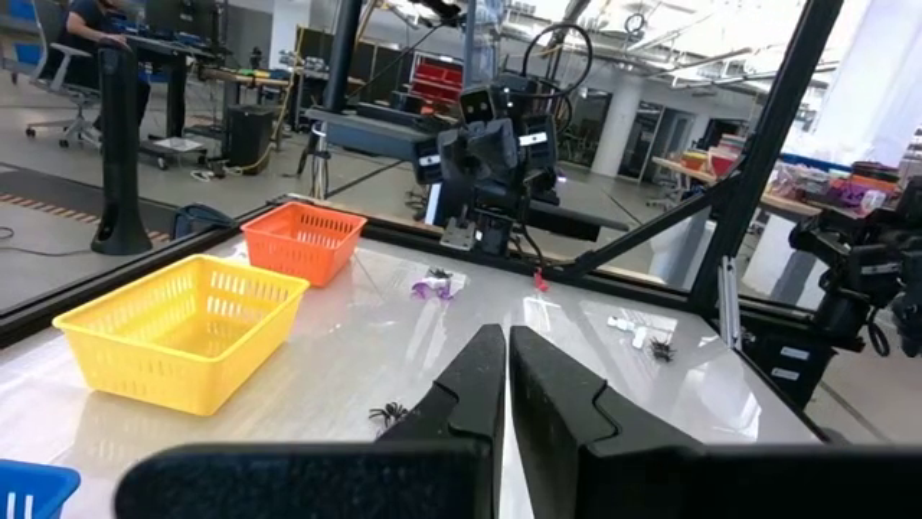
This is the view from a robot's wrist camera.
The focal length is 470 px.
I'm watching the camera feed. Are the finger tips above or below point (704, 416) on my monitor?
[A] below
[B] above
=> B
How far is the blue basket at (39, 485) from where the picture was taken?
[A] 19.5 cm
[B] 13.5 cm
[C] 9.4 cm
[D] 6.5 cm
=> A
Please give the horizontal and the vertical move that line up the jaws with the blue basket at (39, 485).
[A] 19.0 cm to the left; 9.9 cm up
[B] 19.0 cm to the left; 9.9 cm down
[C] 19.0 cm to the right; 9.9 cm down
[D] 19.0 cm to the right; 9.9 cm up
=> B
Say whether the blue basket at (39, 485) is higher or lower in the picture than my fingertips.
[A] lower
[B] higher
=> A
